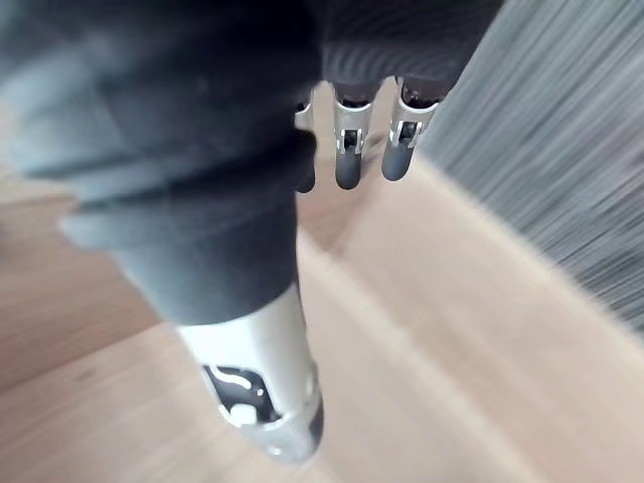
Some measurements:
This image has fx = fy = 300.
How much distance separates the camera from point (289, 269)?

6.7 cm.

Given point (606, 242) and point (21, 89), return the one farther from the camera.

Point (606, 242).

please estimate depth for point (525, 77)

50.3 cm.

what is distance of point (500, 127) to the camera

54.9 cm.

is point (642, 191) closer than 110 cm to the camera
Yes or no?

Yes.

